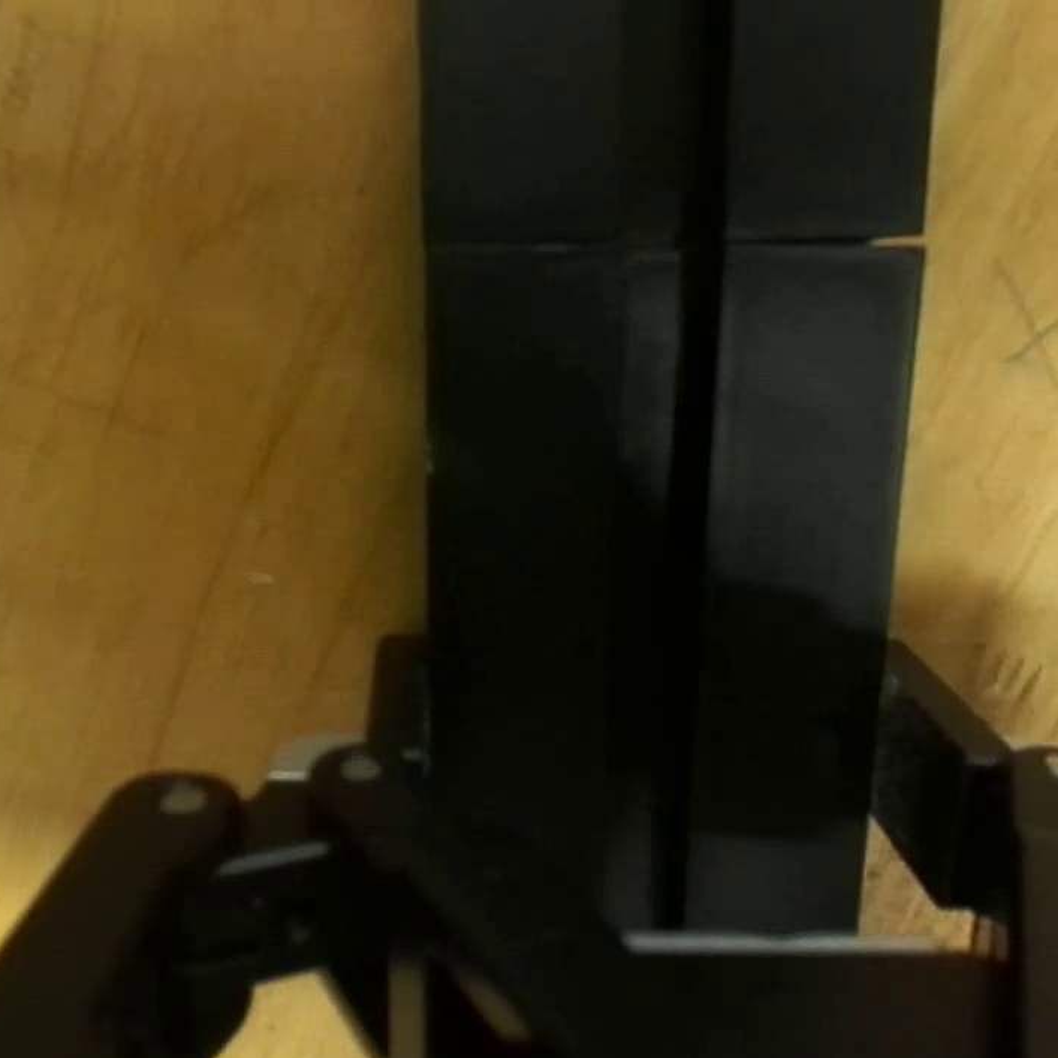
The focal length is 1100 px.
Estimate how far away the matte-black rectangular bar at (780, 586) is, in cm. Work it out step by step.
Real span ≈ 2.5 cm
Endpoints: (705, 580), (889, 595)
Span in the image = √((889 - 705)² + (595 - 580)²) = 185 px
Depth = focal length · real span / span in the image = 1100 · 2.5 / 185 = 14.9 cm
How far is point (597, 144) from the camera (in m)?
0.136
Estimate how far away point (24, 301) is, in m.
0.154
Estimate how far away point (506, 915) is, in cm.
9.0
